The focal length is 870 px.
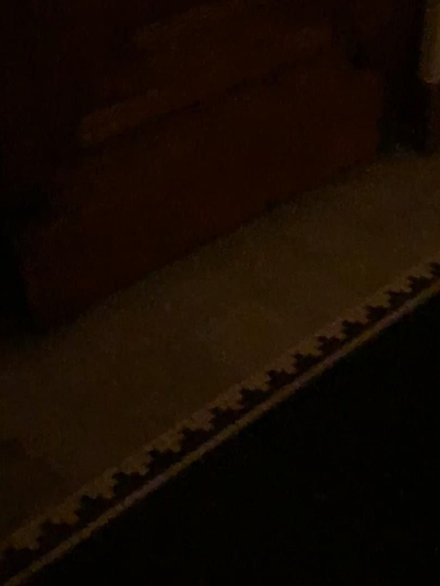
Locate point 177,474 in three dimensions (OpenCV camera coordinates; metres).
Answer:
(-0.08, 0.36, 1.76)

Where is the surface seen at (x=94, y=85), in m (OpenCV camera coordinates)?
(-0.26, -0.44, 1.81)

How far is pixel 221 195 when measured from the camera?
7.25 feet

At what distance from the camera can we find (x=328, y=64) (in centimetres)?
222

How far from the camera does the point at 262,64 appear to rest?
208cm

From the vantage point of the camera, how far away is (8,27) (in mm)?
1620

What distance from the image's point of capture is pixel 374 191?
245 centimetres

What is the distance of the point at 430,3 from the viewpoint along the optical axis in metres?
2.33

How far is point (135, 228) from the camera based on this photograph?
208 centimetres

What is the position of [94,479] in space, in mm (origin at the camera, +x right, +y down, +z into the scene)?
(-244, 363, 1757)

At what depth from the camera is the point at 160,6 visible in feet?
5.98

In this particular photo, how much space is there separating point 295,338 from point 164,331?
0.31 meters

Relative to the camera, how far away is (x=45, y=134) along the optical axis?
1.80 metres
